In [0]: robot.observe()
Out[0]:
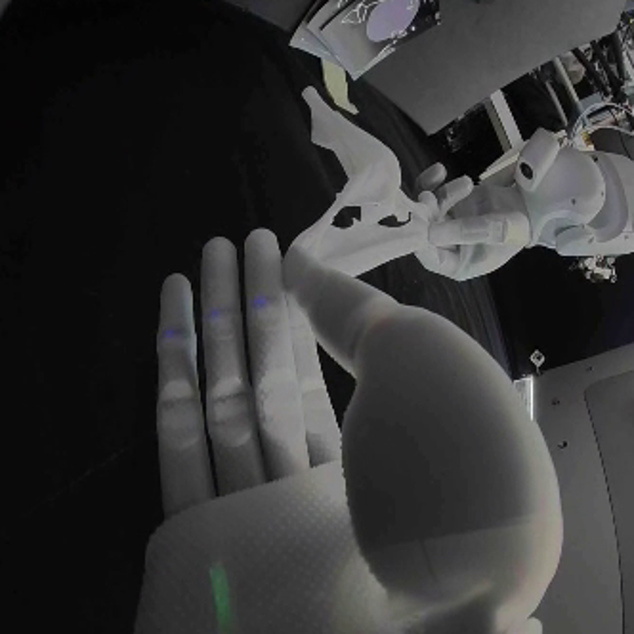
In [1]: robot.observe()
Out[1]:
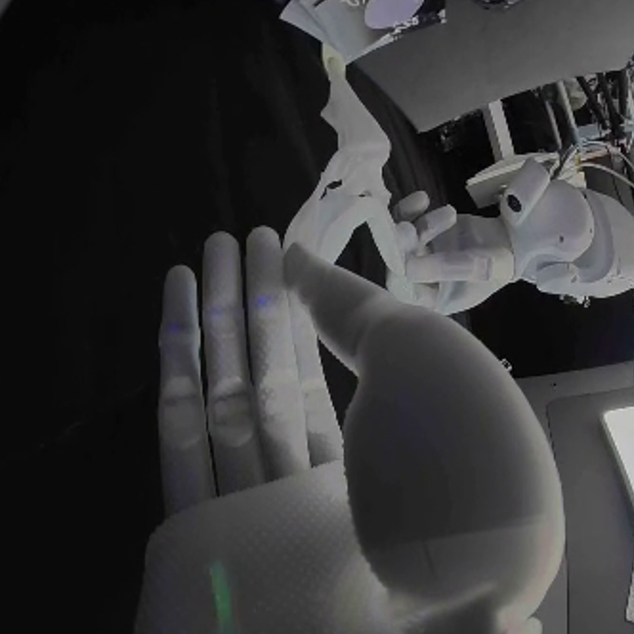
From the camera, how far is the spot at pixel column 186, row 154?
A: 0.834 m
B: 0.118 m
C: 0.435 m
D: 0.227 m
C: 0.435 m
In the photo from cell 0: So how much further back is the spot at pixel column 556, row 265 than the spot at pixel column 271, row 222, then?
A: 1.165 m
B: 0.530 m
A: 1.165 m
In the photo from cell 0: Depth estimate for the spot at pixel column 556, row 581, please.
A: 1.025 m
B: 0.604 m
B: 0.604 m
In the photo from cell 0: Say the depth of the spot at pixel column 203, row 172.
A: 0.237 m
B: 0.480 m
B: 0.480 m
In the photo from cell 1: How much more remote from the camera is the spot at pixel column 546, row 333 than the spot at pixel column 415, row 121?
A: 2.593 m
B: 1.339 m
B: 1.339 m
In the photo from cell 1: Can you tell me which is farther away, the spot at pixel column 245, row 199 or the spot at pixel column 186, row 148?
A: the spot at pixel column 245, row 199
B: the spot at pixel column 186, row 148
A: the spot at pixel column 245, row 199
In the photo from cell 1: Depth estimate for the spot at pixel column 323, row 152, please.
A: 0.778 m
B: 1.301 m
A: 0.778 m
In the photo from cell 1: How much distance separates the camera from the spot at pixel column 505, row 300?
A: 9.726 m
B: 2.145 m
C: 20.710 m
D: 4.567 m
B: 2.145 m
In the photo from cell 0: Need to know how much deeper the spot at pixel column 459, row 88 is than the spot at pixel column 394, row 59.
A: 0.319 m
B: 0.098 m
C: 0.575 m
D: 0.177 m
B: 0.098 m
